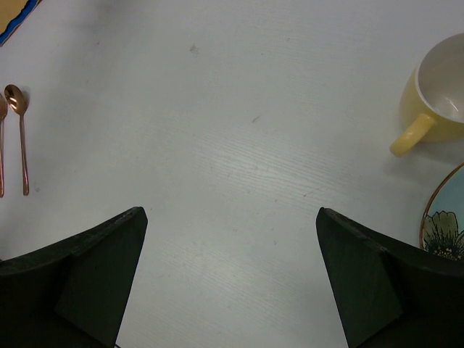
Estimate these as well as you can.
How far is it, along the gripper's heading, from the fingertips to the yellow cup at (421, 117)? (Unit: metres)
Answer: Approximately 0.109 m
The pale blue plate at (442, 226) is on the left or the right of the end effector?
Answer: Right
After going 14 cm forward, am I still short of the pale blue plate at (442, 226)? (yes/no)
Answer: No
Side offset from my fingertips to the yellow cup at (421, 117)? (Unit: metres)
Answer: Right by 0.160 m
